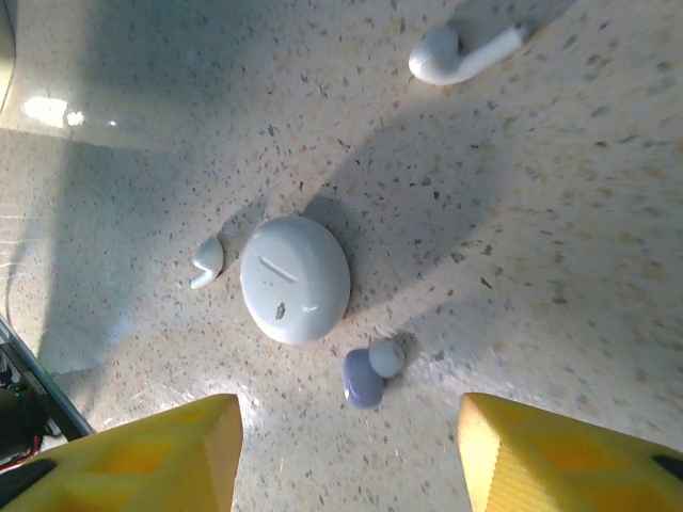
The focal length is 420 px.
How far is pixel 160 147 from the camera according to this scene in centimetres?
23.4

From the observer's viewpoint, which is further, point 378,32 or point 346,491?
point 346,491

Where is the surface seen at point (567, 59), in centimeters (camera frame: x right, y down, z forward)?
(5.9, -5.3, 10.9)

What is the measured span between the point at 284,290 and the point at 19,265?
0.398m

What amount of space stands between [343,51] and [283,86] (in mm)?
32

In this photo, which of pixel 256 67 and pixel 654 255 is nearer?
pixel 654 255

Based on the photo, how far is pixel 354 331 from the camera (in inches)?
6.33

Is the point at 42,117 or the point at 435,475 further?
the point at 42,117

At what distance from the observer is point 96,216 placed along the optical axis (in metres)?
0.292

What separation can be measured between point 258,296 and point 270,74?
0.094 meters

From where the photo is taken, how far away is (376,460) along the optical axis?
0.160 meters

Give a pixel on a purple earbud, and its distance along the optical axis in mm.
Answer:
(360,384), 145 mm

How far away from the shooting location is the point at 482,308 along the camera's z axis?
0.424 ft

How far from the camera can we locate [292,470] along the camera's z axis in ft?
0.624

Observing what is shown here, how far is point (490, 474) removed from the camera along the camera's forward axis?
0.244ft

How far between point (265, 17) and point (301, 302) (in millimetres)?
122

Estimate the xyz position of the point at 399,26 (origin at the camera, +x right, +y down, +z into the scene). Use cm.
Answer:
(1.9, -7.8, 13.7)

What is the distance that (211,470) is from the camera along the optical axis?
0.075 meters
